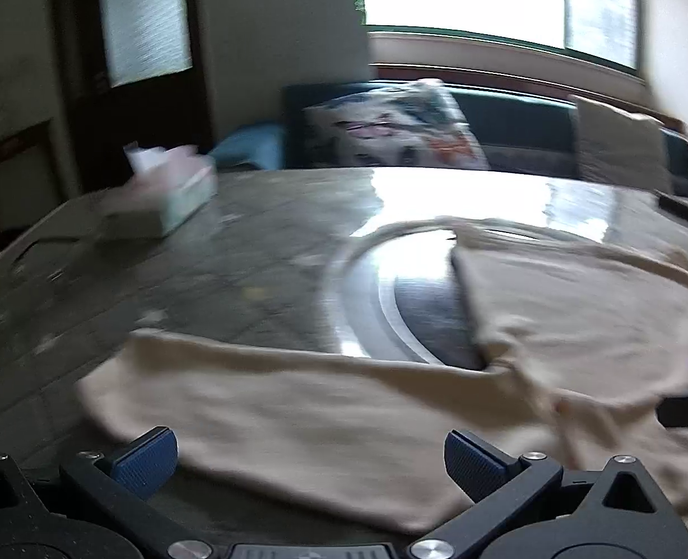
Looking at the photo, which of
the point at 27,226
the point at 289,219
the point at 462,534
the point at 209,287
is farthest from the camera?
the point at 27,226

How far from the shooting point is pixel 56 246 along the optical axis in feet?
1.30

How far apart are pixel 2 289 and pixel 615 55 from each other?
11.290ft

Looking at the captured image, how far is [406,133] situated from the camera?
59.19 inches

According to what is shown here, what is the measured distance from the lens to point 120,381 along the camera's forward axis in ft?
0.66

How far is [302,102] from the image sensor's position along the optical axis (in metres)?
1.71

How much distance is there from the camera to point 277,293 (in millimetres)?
299

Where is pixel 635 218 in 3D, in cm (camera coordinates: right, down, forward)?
(39.9, -9.7, 46.7)

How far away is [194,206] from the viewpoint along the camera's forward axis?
0.45 m

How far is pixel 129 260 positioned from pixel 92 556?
35.3 centimetres

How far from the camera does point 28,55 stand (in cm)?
156.5

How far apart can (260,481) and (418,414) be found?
3.29 inches

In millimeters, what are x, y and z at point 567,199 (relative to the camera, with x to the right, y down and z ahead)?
(303, -116, 503)

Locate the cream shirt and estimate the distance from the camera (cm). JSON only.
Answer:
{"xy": [561, 318], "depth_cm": 26.9}

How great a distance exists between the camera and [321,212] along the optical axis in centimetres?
43.7

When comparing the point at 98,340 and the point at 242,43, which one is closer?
the point at 98,340

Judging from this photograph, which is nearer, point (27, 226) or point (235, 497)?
point (235, 497)

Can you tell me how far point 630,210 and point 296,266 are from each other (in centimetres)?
49.0
